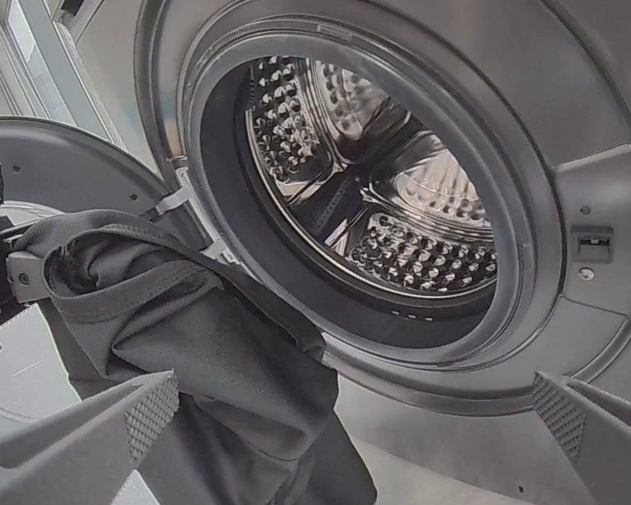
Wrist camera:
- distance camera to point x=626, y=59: 10.4 cm.
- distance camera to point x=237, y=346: 20.5 cm.
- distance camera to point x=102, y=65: 35.9 cm.
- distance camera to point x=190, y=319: 19.8 cm.
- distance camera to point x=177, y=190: 42.6 cm.
